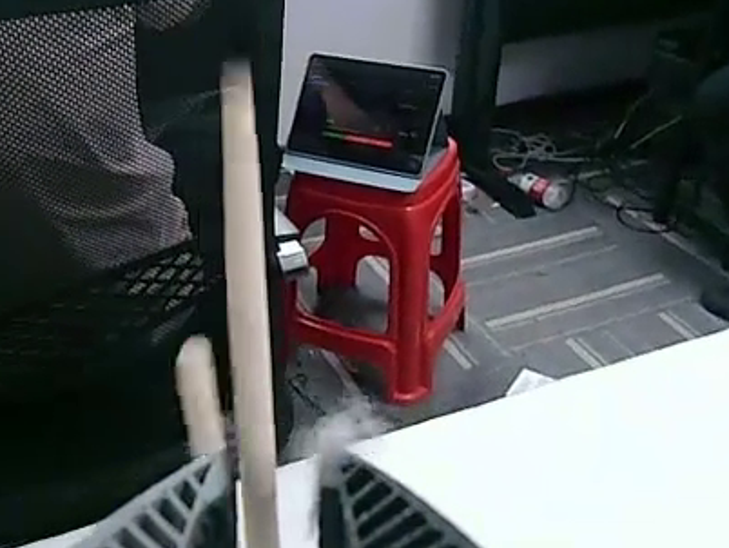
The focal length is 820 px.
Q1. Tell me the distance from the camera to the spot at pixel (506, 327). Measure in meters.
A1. 1.54

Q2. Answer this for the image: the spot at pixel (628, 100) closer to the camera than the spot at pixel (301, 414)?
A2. No

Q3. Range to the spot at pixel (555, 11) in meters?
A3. 1.90

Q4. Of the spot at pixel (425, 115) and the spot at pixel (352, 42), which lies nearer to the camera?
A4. spot at pixel (425, 115)

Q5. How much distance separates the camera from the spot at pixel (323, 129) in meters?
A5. 1.32

